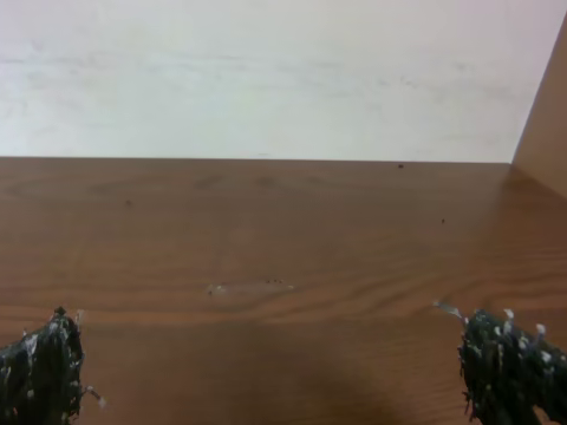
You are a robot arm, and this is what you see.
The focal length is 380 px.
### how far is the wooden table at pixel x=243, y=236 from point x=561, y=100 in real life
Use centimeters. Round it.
54 centimeters

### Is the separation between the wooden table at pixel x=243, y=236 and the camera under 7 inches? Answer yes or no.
no

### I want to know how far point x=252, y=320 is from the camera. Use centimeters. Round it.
33 centimeters

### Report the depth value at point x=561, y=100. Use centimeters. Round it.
60 centimeters

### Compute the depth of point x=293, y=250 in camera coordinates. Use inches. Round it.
16 inches

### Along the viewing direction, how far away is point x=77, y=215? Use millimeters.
435 millimeters

